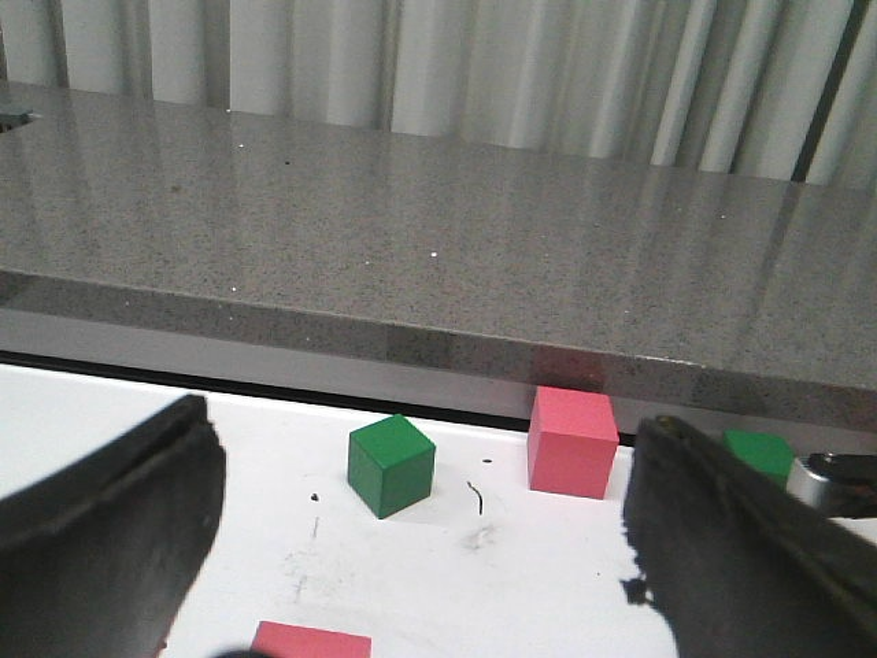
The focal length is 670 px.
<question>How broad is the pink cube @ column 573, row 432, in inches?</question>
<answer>Around 2.8in, I'd say.</answer>
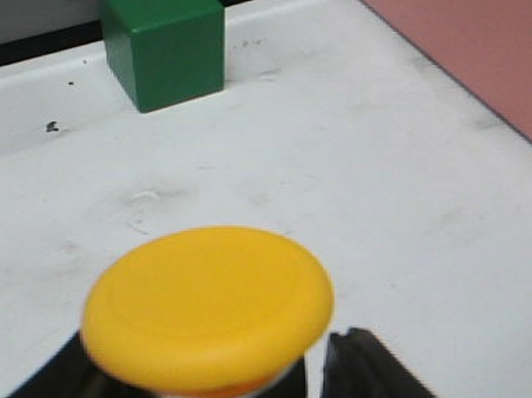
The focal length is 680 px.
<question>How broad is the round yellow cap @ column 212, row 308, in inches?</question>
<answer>Around 1.4in, I'd say.</answer>
